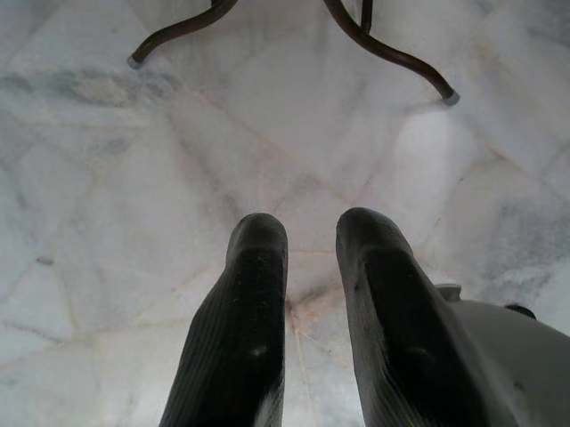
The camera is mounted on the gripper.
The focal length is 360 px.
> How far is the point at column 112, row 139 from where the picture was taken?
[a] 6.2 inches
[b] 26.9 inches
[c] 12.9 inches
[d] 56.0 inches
b
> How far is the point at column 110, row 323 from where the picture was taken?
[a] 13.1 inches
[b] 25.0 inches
b
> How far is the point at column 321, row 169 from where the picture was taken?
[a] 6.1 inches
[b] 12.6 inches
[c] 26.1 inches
c
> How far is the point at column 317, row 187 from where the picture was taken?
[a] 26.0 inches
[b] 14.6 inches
a
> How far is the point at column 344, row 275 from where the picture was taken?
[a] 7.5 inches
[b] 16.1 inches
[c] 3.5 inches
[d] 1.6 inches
c
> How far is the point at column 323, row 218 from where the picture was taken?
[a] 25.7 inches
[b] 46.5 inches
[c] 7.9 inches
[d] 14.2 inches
a
